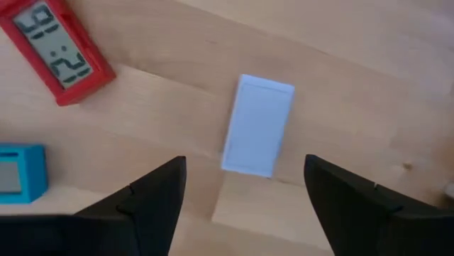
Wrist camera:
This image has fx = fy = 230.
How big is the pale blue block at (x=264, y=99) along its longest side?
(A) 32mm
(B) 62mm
B
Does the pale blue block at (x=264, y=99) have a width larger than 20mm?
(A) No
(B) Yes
B
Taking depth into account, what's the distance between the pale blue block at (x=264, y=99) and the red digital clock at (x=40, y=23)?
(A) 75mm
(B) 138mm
B
